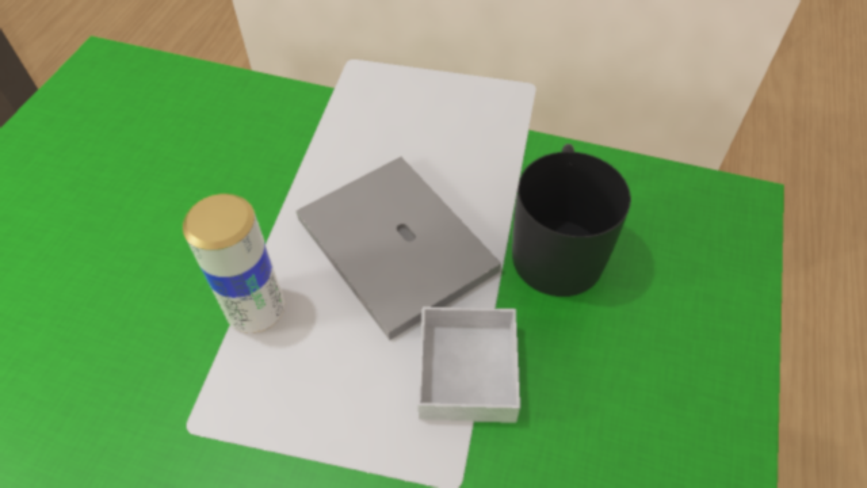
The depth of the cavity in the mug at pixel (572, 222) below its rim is 0.09 meters.
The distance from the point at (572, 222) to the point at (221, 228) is 0.34 meters.
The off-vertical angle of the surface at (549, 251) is 1°.
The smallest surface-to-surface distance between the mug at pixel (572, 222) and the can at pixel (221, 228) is 0.21 meters.
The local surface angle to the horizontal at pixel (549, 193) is 88°.
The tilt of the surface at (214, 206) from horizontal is 0°.
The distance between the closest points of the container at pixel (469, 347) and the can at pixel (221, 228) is 0.13 meters.
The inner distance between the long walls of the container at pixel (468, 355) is 0.08 meters.
